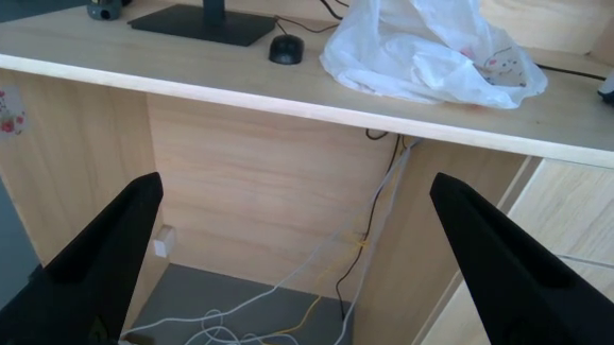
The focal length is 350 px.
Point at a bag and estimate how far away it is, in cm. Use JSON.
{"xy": [433, 53], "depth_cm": 36.4}
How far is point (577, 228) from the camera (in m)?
0.42
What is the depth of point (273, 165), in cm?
100.1
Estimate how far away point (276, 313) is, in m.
1.22
